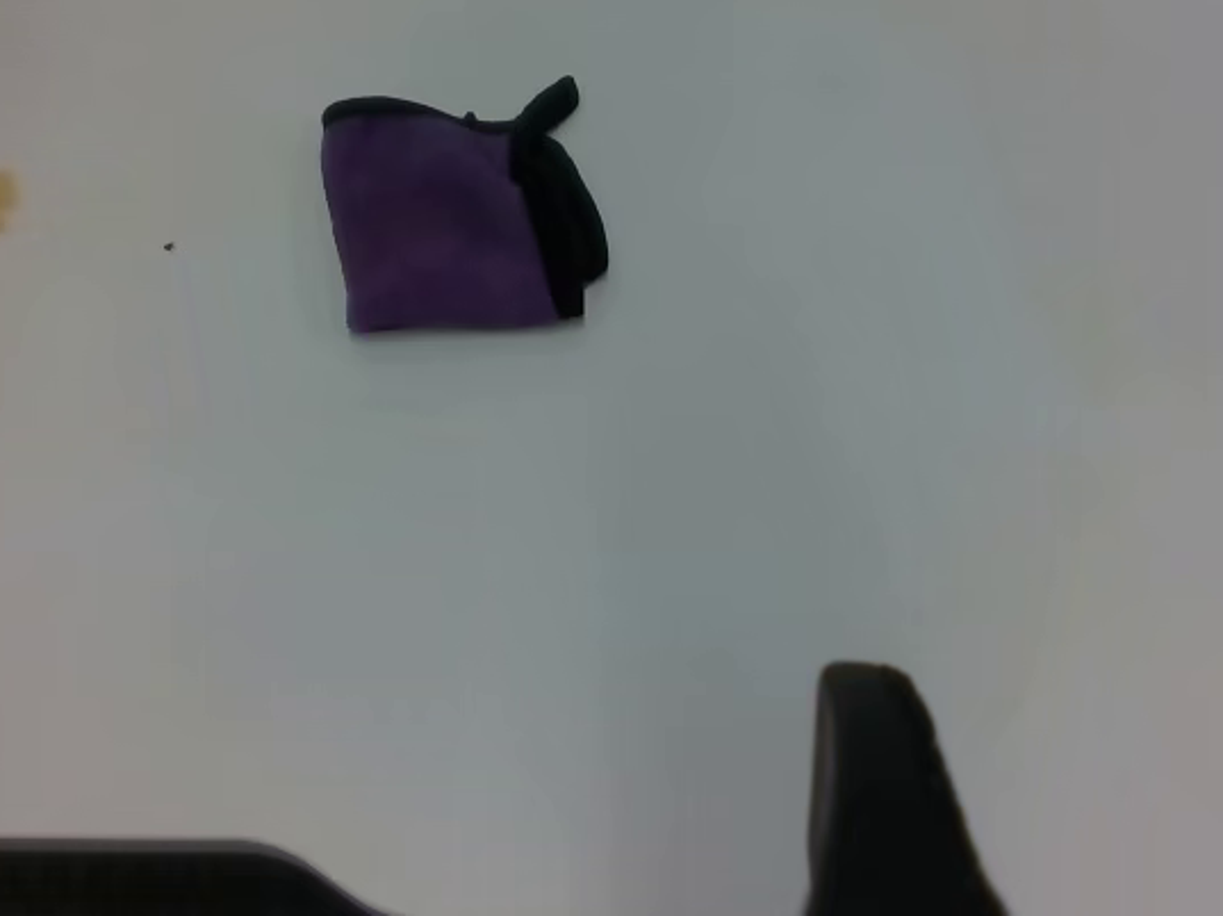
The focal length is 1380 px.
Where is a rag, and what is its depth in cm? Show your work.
Position in the image: (438, 233)
Endpoints: (331, 225), (590, 198)
Apparent span = sqrt((590 - 331)^2 + (225 - 198)^2) = 260 px
Real span ≈ 10.8 cm
Depth = focal length * real span / apparent span = 1380 * 10.8 / 260 = 57.3 cm
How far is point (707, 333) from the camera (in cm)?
55.8
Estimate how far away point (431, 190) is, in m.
0.57
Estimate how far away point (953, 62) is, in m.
0.63
